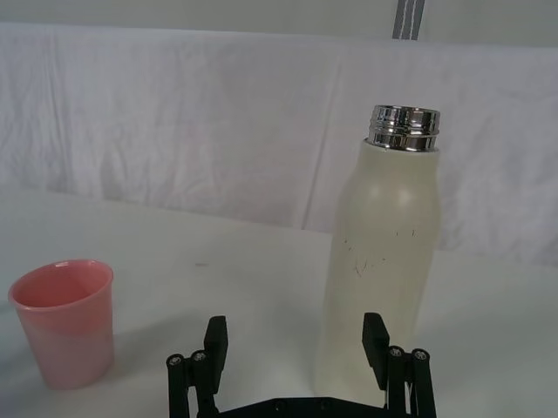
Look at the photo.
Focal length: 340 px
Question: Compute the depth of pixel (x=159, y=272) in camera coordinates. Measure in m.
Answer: 0.434 m.

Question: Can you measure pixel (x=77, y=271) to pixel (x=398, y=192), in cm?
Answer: 26.0 cm.

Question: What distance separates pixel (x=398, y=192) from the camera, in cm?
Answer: 19.3 cm.

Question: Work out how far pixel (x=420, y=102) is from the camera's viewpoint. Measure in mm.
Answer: 539 mm.

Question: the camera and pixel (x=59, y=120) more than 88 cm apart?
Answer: No.

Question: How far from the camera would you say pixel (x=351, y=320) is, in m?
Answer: 0.224 m.

